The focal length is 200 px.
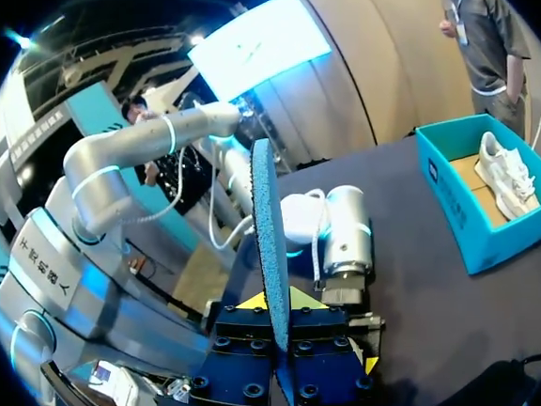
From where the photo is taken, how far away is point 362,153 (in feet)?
2.326

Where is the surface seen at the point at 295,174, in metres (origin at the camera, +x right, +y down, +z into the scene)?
(0.110, -0.128, 0.870)

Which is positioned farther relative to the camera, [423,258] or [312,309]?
[423,258]

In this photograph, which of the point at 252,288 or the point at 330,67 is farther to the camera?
the point at 330,67

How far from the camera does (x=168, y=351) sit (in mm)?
529

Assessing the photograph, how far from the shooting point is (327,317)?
0.243ft

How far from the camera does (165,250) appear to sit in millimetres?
2149

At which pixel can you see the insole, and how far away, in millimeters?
(270,239), 69 millimeters

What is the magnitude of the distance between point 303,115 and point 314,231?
177.6 cm

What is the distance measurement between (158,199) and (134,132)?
2.089 meters

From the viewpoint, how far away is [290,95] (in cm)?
171.0

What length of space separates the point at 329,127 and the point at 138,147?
1.794 m

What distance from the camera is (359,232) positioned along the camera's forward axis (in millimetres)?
344

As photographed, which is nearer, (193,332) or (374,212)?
(374,212)

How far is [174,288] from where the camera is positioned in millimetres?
2090

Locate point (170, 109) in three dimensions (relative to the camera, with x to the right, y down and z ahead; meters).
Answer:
(-1.427, -1.335, 2.323)

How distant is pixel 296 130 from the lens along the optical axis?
2067 millimetres

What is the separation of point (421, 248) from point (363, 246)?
0.155m
